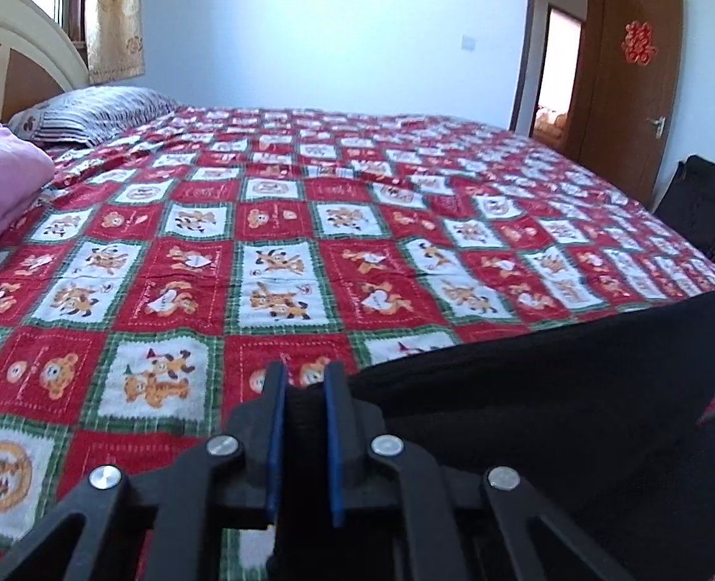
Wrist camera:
Q: Which is farther away in this picture, point x=208, y=27 or point x=322, y=418?
Options: point x=322, y=418 | point x=208, y=27
A: point x=208, y=27
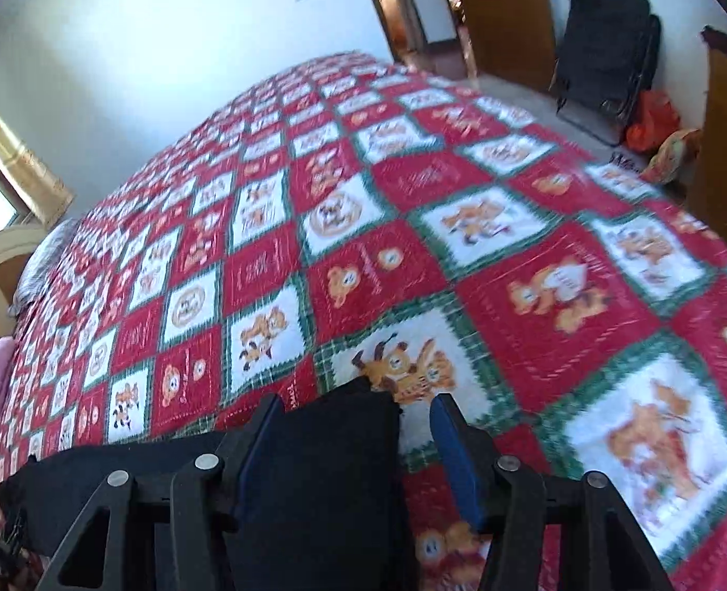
Q: Which is farther away in this picture, point x=543, y=270 or point x=596, y=318?
Options: point x=596, y=318 | point x=543, y=270
A: point x=543, y=270
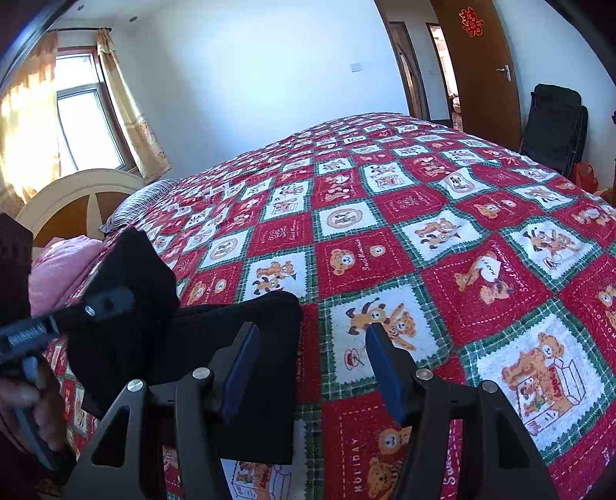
Q: Which is farther away in this picture, point x=129, y=124 or point x=503, y=259?
Options: point x=503, y=259 | point x=129, y=124
A: point x=129, y=124
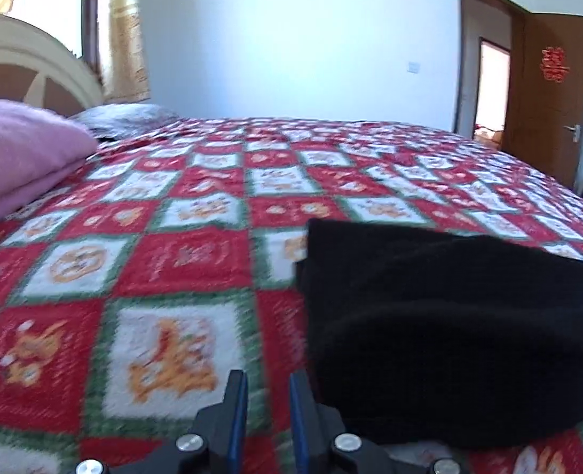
Q: Which is farther away in this picture, point x=383, y=65 or point x=14, y=211?
Options: point x=383, y=65 | point x=14, y=211
A: point x=383, y=65
